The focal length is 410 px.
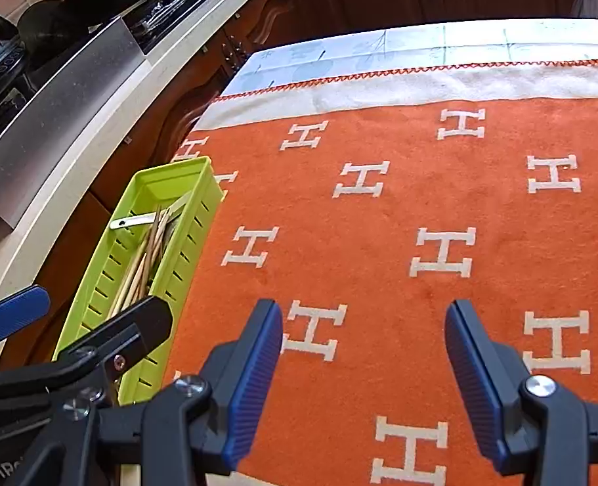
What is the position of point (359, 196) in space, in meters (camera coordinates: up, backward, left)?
(0.042, -0.355, -0.054)

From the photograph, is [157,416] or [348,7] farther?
[348,7]

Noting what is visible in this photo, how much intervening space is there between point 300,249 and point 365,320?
9.3 centimetres

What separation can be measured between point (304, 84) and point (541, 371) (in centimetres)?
44.4

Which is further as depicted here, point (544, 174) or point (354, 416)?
point (544, 174)

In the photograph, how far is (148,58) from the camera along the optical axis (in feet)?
1.890

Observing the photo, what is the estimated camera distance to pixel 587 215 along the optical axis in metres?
0.250

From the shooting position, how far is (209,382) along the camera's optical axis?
8.9 centimetres

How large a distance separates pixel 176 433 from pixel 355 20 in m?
1.117

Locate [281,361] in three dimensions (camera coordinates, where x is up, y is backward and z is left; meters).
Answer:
(-0.088, -0.291, 0.014)

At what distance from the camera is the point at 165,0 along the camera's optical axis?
2.519 ft

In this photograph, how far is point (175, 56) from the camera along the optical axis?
56.5 centimetres

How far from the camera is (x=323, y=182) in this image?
38.4 cm

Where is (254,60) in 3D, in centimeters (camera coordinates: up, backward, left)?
(30.6, -63.3, 8.4)

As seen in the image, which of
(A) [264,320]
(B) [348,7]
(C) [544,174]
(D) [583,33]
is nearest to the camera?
(A) [264,320]

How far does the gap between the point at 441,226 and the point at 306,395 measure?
16.5 cm

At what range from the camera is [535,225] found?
10.49 inches

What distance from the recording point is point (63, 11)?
0.644 m

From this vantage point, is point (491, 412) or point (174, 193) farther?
point (174, 193)

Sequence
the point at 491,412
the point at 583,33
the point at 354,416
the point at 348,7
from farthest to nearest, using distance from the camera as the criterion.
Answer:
the point at 348,7
the point at 583,33
the point at 354,416
the point at 491,412

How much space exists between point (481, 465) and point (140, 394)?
254 millimetres

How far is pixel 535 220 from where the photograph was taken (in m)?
0.268

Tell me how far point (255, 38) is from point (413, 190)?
0.616m
